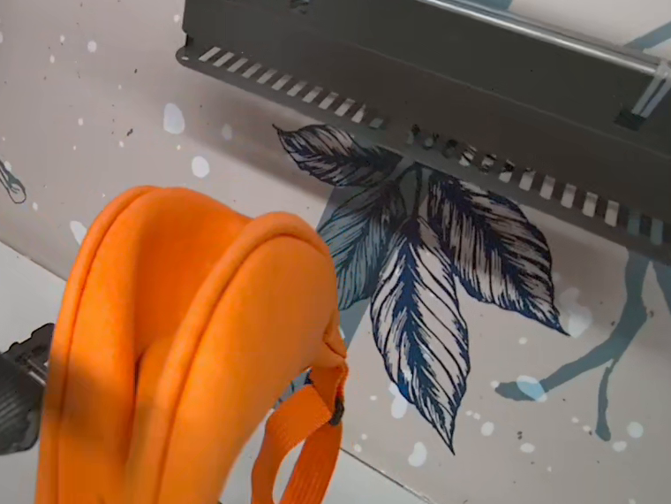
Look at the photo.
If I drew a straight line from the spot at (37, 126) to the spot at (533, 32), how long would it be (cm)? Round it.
56
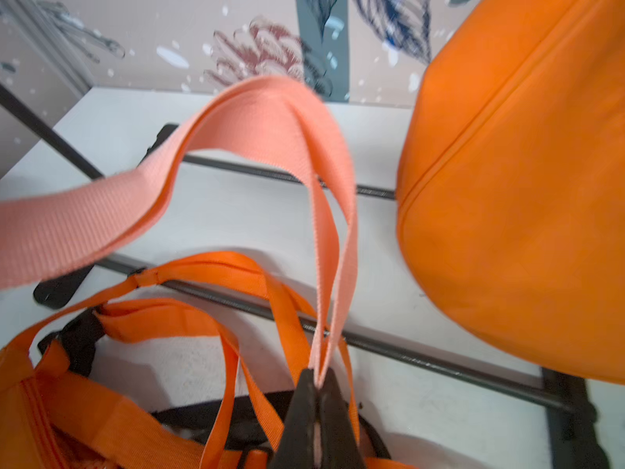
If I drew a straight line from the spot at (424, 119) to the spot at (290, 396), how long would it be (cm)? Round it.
24
